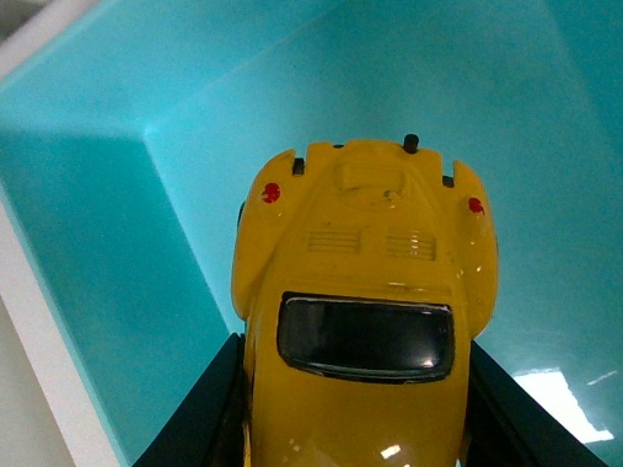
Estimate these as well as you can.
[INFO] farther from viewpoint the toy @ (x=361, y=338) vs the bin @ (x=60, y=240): the bin
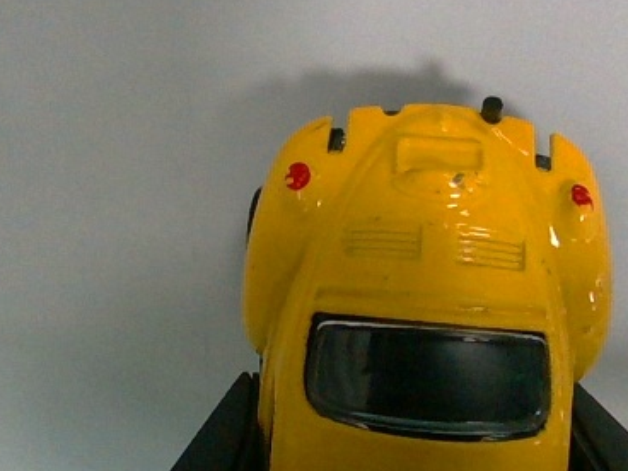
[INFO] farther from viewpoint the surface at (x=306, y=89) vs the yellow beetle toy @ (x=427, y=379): the surface at (x=306, y=89)
